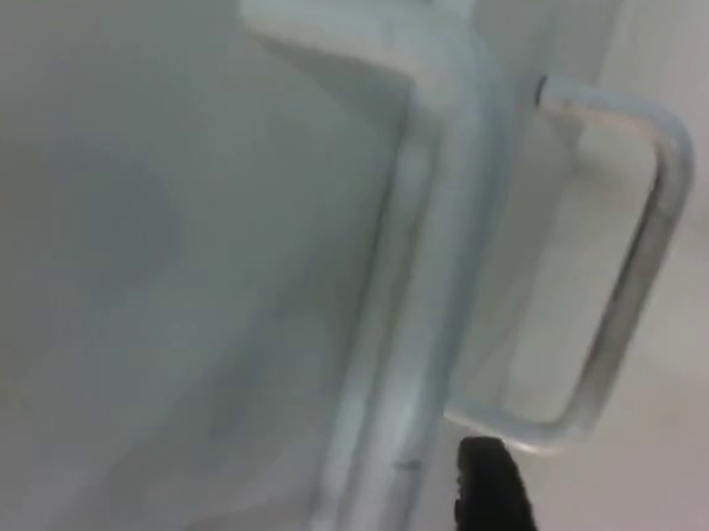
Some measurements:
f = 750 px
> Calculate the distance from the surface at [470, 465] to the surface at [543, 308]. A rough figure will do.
It's about 11 centimeters.
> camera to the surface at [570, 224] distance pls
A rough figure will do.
The camera is 20 centimeters from the surface at [570, 224].
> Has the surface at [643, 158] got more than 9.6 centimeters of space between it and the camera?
yes
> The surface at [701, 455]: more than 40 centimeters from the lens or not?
no
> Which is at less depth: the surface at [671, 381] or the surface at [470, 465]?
The surface at [470, 465] is the nearer one.
